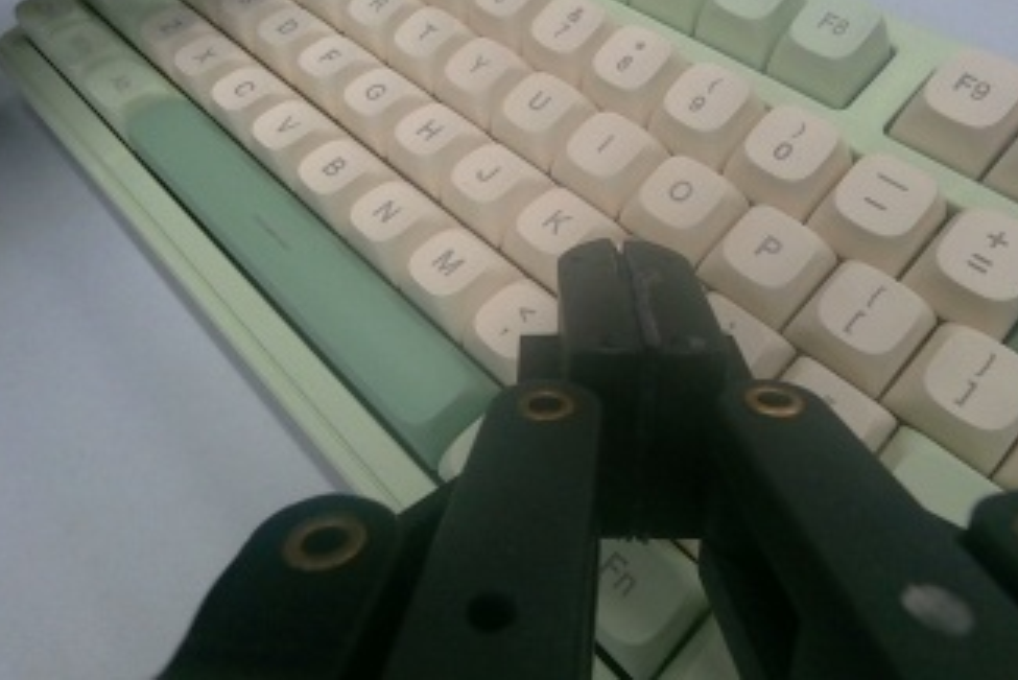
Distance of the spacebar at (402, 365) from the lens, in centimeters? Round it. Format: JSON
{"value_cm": 12}
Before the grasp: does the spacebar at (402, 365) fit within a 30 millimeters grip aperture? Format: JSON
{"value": true}
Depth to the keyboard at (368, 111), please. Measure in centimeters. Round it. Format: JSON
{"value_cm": 15}
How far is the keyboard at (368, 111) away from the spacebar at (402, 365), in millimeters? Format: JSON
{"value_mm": 60}
